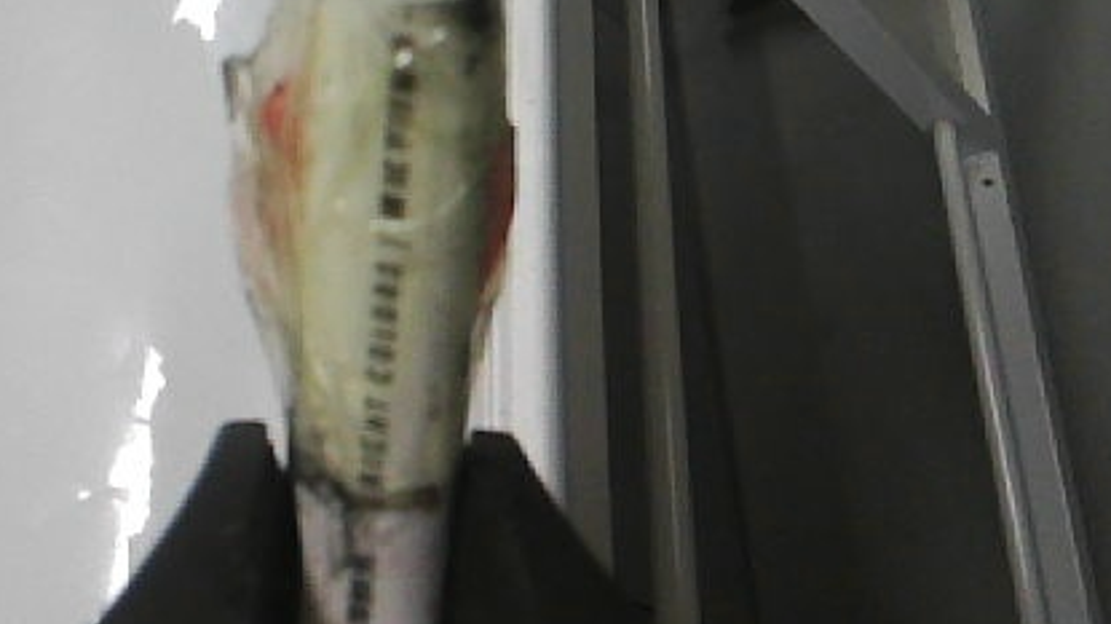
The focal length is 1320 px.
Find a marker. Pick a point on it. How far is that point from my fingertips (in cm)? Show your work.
Where the fingertips would meet: pixel (366, 525), depth ≈ 11.6 cm
Marker: pixel (400, 178), depth ≈ 10.1 cm
Ahead = object depth − fingertip depth = 10.1 − 11.6 = -1.5 cm
Right of the fingertips ≈ 0.3 cm
Down from the fingertips ≈ -3.1 cm
Distance = √(ahead² + right² + down²) = √((-1.5)² + 0.3² + (-3.1)²) = 3.5 cm
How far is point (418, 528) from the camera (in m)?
0.10
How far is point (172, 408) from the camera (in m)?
0.21
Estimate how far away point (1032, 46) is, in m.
1.14
